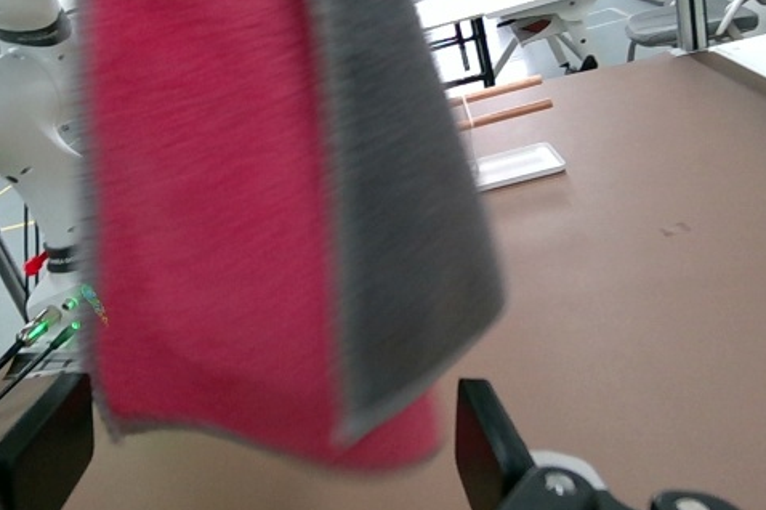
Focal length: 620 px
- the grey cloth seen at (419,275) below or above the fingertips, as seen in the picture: Above.
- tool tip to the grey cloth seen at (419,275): 0.057 meters.
